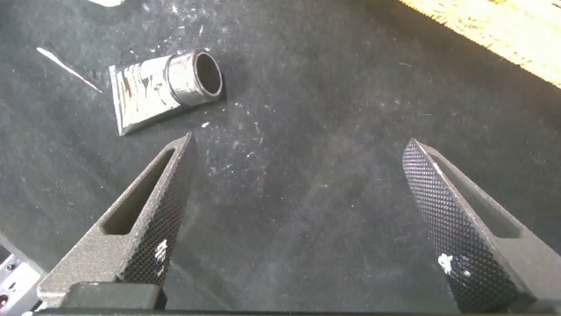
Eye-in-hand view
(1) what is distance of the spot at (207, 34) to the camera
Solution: About 0.290m.
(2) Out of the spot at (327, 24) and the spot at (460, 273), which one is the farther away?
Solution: The spot at (327, 24).
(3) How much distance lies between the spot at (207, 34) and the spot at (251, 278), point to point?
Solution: About 0.251m.
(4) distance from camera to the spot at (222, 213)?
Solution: About 0.292m.
